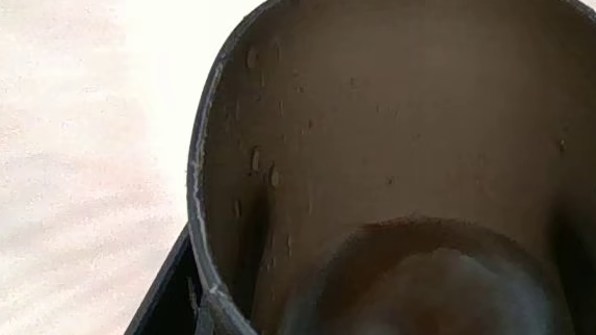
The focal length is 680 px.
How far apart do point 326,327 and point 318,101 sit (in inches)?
2.08

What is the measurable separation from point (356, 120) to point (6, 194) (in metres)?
0.387

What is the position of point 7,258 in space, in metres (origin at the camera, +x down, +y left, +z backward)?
(0.056, 0.175, -0.417)

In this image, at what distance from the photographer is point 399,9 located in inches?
5.35

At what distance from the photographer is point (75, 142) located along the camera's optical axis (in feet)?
1.713

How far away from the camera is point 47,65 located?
24.68 inches

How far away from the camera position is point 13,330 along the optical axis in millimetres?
367

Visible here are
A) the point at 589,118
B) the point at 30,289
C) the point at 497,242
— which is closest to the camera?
the point at 589,118

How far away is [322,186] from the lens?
154 mm

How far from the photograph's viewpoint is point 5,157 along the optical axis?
1.668ft

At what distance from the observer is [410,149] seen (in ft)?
0.505

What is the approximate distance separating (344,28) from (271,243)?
4.8 cm

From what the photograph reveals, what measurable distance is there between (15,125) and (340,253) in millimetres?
448

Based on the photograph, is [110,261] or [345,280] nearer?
[345,280]

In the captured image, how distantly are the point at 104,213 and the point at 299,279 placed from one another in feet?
1.035

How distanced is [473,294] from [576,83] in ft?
0.177

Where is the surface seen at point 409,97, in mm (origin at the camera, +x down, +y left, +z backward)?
(-15, -24, -146)

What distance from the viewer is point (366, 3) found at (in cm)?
13.5

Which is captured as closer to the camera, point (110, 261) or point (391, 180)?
point (391, 180)

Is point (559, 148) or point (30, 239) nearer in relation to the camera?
point (559, 148)

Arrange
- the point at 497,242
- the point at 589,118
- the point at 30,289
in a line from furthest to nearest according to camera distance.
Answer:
the point at 30,289 > the point at 497,242 > the point at 589,118

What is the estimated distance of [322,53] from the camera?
13.7cm

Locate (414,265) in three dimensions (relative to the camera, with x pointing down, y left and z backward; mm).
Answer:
(24, -28, -160)
